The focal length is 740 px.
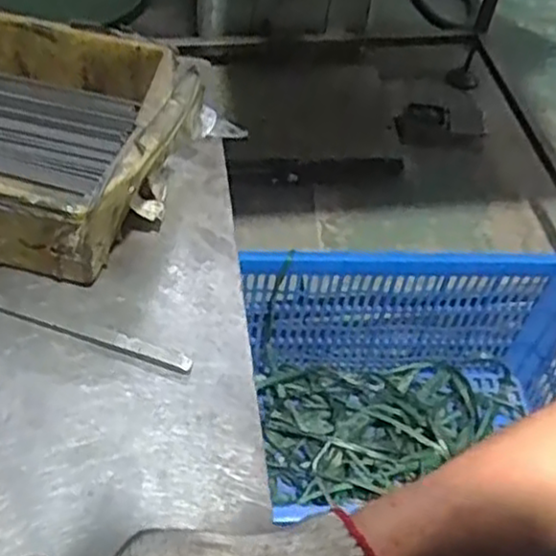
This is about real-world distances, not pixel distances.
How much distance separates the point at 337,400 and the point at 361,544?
948mm

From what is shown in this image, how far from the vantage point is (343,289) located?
3.809 ft

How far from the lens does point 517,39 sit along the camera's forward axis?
2.014 m

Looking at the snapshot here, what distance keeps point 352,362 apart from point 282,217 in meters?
0.435

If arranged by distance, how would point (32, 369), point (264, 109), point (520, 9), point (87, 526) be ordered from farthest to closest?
1. point (520, 9)
2. point (264, 109)
3. point (32, 369)
4. point (87, 526)

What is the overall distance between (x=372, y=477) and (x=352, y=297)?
0.277 meters

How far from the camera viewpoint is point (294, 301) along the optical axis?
1.148m

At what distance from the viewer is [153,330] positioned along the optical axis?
473mm

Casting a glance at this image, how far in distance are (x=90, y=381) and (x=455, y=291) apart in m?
0.875

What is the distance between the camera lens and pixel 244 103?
175.2 centimetres

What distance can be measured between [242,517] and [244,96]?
1435 mm

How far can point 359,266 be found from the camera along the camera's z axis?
1094 mm

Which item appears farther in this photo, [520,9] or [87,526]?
[520,9]

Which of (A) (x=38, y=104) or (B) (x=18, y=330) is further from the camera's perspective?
(A) (x=38, y=104)

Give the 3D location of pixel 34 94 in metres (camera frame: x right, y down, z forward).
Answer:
(-0.183, -0.137, 0.556)

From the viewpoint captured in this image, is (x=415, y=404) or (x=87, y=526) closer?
(x=87, y=526)

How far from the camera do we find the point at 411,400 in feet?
3.985

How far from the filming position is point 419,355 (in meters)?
1.274

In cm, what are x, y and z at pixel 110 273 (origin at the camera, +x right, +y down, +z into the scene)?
(-11.4, -0.3, 49.9)

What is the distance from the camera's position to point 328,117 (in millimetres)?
1761

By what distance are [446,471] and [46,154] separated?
36.4 centimetres

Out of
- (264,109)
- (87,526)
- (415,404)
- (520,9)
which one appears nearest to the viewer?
(87,526)

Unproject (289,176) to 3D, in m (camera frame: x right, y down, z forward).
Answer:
(0.021, -0.211, 1.600)
